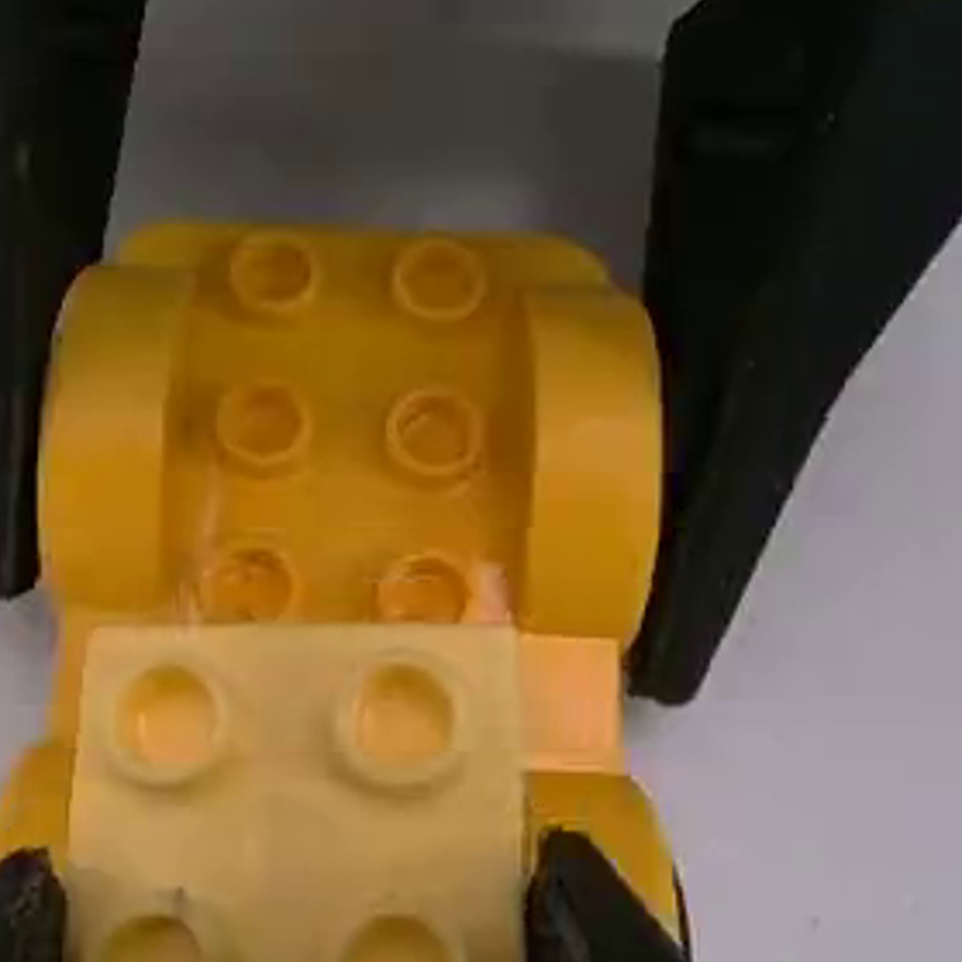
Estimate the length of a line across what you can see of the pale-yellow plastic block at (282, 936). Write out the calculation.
Actual span ≈ 2.8 cm
Opposite edges: (70, 936), (518, 936)
Span in the image = 518 - 70 = 448 px
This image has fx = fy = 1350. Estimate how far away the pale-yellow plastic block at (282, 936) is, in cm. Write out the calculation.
Depth = focal length · actual span / span in the image = 1350 · 2.8 / 448 = 8.4 cm
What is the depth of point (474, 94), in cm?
16.8
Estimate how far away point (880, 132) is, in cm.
10.2
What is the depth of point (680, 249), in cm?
13.3
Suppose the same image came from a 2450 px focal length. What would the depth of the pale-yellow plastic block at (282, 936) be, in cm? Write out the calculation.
Depth = focal length · actual span / span in the image = 2450 · 2.8 / 448 = 15.3 cm
